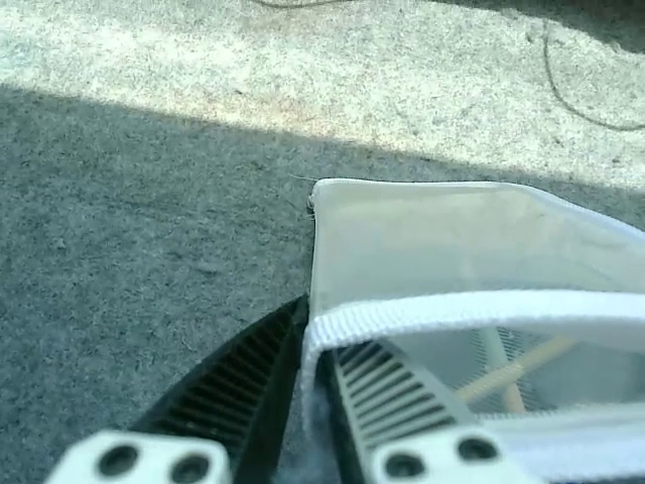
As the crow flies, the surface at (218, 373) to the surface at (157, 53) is 249mm.
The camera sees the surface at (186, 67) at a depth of 286mm.
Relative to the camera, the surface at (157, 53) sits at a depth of 286mm.
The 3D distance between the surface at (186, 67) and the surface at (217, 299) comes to 146mm.
